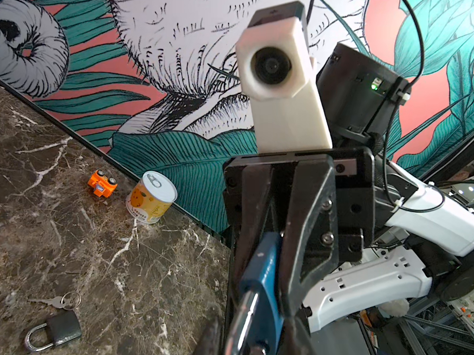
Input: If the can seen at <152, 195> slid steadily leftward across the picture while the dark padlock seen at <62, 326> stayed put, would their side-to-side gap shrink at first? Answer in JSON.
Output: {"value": "yes"}
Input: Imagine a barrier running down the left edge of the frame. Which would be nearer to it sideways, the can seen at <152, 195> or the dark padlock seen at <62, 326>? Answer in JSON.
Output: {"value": "the dark padlock"}
